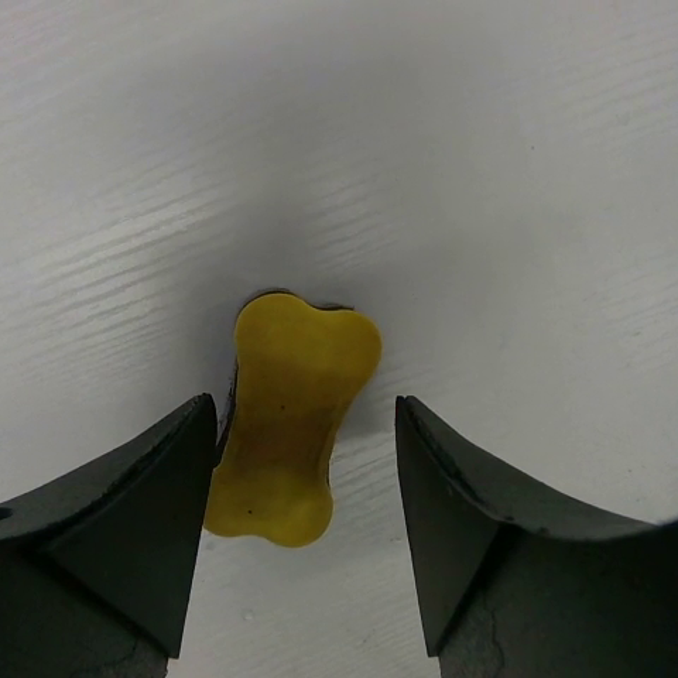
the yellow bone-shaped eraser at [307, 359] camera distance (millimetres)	147
